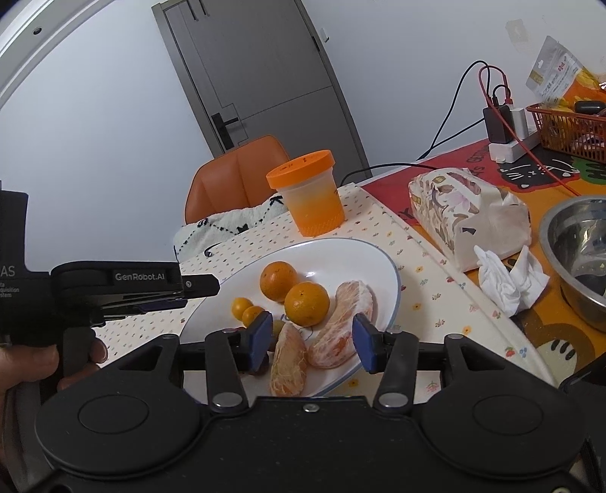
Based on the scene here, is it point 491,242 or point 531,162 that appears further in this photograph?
point 531,162

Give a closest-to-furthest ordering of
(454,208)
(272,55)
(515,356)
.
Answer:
(515,356)
(454,208)
(272,55)

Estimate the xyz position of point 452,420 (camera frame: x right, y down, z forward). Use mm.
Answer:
(29, 35, 46)

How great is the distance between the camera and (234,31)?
1.282 meters

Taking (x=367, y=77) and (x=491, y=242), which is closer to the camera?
(x=491, y=242)

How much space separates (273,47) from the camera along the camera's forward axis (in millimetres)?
1377

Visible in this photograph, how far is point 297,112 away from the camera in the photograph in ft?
5.142

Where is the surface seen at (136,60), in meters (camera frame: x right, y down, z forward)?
(-1.087, -1.187, 1.212)

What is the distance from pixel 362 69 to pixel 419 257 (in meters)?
1.281

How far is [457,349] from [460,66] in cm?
87.0

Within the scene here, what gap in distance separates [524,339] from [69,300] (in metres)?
0.267

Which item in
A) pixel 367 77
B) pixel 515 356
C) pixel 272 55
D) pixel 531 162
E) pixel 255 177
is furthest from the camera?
pixel 272 55

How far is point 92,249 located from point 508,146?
2256mm

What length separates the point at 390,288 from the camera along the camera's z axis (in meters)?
0.201

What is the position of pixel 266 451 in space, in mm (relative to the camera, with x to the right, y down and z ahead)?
(-8, 37, 42)

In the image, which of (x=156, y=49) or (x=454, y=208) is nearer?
(x=454, y=208)

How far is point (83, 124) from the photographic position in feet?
4.180

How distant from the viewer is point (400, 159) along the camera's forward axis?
51.87 inches

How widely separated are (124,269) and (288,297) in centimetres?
14.0

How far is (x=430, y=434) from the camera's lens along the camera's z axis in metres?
0.043

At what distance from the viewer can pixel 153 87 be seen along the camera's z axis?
132.0cm

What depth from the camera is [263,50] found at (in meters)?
1.373

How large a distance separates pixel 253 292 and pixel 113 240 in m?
1.838
